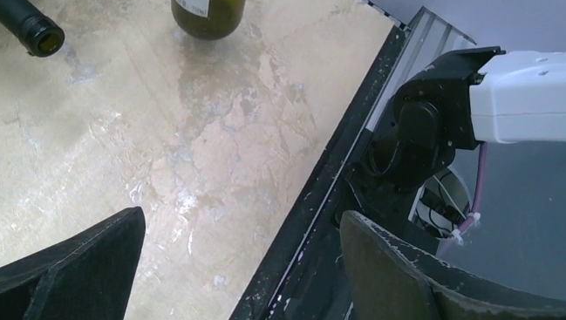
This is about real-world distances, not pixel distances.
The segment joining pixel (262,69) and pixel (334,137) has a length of one hundred fourteen millimetres.
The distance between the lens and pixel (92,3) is three hundred ninety-nine millimetres.
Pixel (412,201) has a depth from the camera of four hundred nine millimetres.
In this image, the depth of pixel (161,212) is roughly three hundred twenty-eight millimetres.
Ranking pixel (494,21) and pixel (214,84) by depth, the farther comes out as pixel (494,21).
